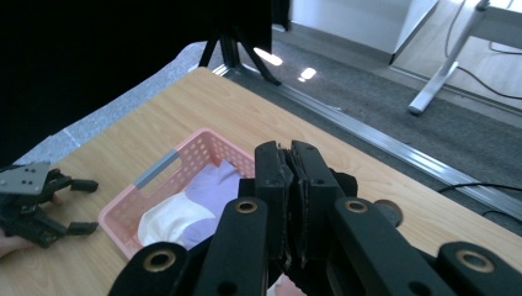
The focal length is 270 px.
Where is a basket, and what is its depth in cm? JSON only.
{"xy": [206, 148], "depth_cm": 47.6}
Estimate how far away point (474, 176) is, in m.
1.12
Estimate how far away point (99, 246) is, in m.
0.43
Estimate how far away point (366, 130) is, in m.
1.29
